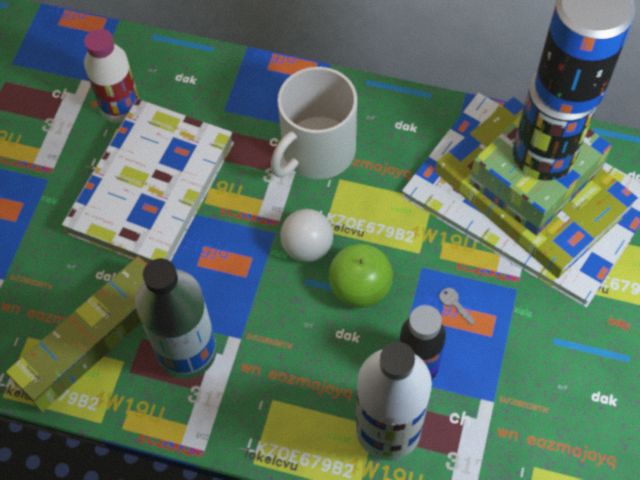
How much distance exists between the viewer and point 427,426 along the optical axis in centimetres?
108.0

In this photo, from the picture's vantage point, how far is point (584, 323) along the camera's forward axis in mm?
1128

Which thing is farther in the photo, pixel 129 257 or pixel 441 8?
pixel 441 8

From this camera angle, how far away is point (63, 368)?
42.32 inches

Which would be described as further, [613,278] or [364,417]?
[613,278]

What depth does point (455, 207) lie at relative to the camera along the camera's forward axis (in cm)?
117.8

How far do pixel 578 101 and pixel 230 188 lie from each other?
0.419m

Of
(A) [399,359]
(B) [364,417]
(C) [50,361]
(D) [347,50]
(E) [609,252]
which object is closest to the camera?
(A) [399,359]

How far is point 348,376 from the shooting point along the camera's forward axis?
1.106 metres

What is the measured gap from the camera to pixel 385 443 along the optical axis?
1014 mm

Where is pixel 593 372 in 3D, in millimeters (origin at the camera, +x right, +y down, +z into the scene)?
(283, 137, 1103)

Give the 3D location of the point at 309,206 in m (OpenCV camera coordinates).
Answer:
(-0.012, -0.038, 1.198)

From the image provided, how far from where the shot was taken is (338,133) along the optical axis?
1140 mm

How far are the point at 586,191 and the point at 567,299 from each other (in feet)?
0.392

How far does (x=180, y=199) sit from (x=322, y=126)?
0.624 feet

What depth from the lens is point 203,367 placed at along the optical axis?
1.098 m

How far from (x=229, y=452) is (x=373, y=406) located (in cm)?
20.1
